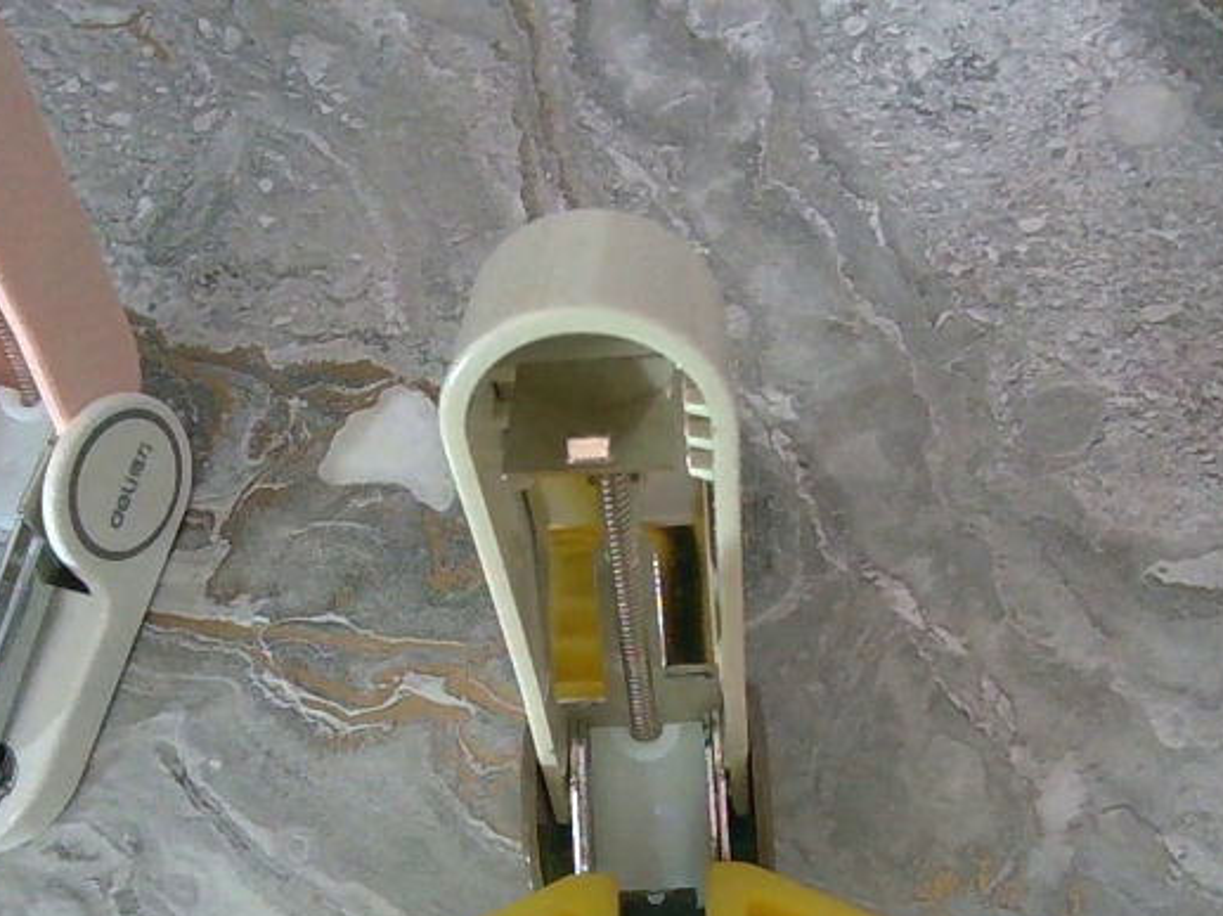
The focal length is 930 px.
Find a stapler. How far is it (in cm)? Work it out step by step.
Pixel: (41, 474)
Endpoints: (41, 112), (41, 829)
Apparent span = 829 - 112 = 717 px
Real span ≈ 9.1 cm
Depth = focal length * real span / apparent span = 930 * 9.1 / 717 = 11.8 cm
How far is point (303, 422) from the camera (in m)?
0.14
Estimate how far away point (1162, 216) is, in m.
0.14
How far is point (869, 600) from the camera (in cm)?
12.7
